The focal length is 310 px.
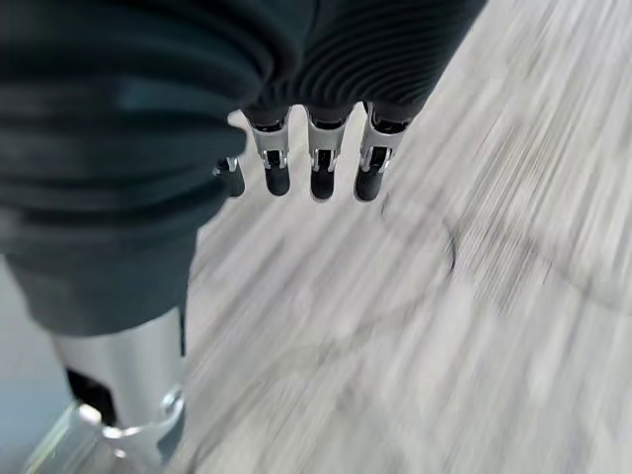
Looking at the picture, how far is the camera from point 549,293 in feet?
2.042

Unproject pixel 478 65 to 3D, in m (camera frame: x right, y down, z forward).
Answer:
(0.470, -0.491, 0.833)

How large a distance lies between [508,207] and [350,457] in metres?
0.603

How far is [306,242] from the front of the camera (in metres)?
0.681

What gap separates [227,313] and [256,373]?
130mm

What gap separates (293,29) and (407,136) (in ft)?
2.573

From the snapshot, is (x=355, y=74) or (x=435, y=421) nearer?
(x=355, y=74)

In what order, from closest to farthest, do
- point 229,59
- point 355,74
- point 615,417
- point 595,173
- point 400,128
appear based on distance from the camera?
point 229,59
point 355,74
point 400,128
point 615,417
point 595,173

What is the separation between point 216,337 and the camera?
614 millimetres

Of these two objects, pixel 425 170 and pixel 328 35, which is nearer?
pixel 328 35

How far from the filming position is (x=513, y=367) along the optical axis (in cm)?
58.0

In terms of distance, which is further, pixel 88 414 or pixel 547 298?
pixel 547 298

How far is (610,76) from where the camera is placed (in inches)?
31.63

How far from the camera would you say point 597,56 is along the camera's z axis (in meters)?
0.830

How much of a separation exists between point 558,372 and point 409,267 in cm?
32.2

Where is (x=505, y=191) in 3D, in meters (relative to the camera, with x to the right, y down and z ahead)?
(0.456, -0.133, 0.703)

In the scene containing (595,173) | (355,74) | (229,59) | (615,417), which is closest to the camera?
(229,59)

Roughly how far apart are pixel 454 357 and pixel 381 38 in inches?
25.02

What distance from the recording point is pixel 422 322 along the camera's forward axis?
24.21 inches

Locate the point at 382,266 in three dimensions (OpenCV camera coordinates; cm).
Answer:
(17.1, 3.3, 65.6)

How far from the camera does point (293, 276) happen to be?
0.654m

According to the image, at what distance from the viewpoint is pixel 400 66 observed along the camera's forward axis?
8.4 cm

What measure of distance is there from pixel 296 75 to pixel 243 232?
625 mm
